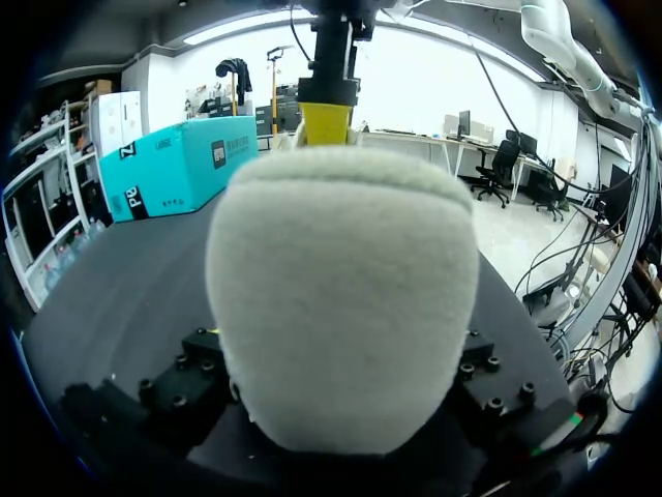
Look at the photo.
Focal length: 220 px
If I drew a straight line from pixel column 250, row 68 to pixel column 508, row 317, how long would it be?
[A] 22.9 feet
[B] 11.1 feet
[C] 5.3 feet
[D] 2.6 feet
[B] 11.1 feet
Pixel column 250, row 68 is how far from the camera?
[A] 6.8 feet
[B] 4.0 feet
[A] 6.8 feet
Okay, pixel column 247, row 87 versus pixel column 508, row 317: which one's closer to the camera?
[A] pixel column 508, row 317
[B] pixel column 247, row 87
[A] pixel column 508, row 317
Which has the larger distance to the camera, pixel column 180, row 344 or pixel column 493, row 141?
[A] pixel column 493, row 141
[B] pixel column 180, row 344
[A] pixel column 493, row 141
